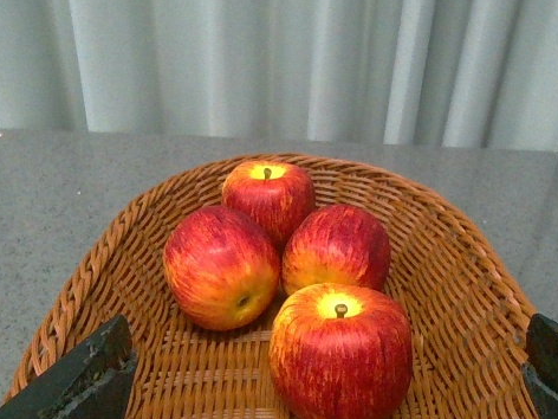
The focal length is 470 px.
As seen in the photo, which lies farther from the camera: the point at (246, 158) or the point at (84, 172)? the point at (84, 172)
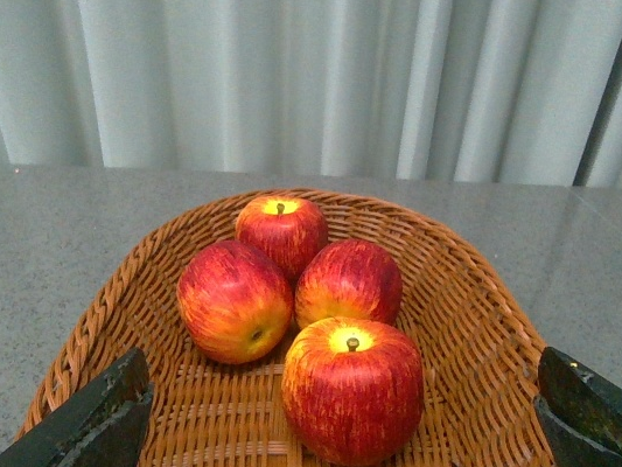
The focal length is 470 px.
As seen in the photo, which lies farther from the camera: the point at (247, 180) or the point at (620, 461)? the point at (247, 180)
